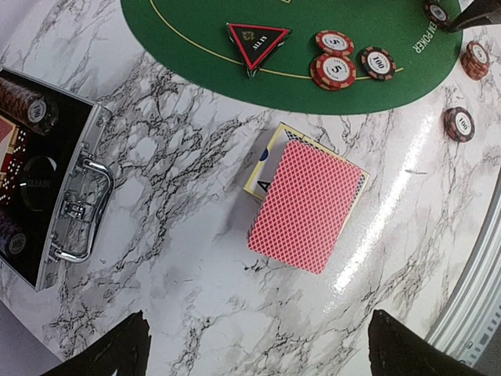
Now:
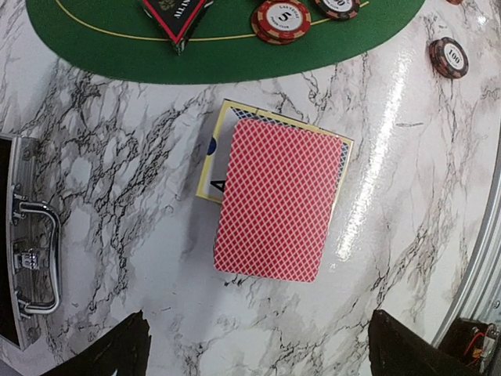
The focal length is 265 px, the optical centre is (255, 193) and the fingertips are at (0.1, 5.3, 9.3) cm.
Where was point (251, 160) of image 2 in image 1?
[294, 170]
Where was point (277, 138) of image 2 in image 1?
[315, 159]
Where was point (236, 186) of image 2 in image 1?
[279, 187]
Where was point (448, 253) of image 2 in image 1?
[431, 285]
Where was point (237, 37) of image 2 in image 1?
[297, 76]
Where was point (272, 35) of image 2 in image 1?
[324, 81]
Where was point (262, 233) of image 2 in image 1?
[290, 226]
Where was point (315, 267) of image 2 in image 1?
[323, 263]
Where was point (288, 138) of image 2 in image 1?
[323, 161]
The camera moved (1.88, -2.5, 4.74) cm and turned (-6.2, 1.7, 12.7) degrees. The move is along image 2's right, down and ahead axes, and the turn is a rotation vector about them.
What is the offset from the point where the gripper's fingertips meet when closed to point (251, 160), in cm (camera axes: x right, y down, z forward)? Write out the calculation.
Match in image 1: (294, 170)
Lens distortion: small
Without the rotation = (294, 170) rotated by (6.2, -1.7, -12.7) degrees = (277, 134)
Disparity in x = 277 - 251 = 26 px
Pixels from centre = 277 - 255 = 22 px
Depth = (focal length × move right - pixels from centre × move ahead) / disparity = (265 × 1.88 - 22 × 4.74) / 26 = (498.2 - 104.28) / 26 = 393.92 / 26 = 15.2 cm
Right of the camera = (x - centre x) × depth / focal length = (251 - 255) × 15.2 / 265 = -0.2 cm
Down from the camera = (y - centre y) × depth / focal length = (160 - 193) × 15.2 / 265 = -1.9 cm
From the fingertips = (right, down, depth) - fingertips = (-0.2, -1.9, 15.2) - (0.1, 5.3, 9.3) = (-0.3, -7.2, 5.9) cm
Between the fingers? no
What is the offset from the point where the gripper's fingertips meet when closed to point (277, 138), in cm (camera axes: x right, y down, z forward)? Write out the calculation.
Match in image 1: (315, 159)
Lens distortion: small
Without the rotation = (315, 159) rotated by (6.2, -1.7, -12.7) degrees = (296, 118)
Disparity in y = 118 - 138 = -20 px
Pixels from centre = 118 - 193 = -75 px
Depth = (focal length × move down - pixels from centre × move ahead) / disparity = (265 × (-2.5) - (-75) × 4.74) / (-20) = (-662.5 - (-355.5)) / (-20) = -307 / (-20) = 15.3 cm
Right of the camera = (x - centre x) × depth / focal length = (277 - 255) × 15.3 / 265 = 1.3 cm
Down from the camera = (y - centre y) × depth / focal length = (138 - 193) × 15.3 / 265 = -3.2 cm
From the fingertips = (right, down, depth) - fingertips = (1.3, -3.2, 15.3) - (0.1, 5.3, 9.3) = (1.2, -8.5, 6.0) cm
Between the fingers? no
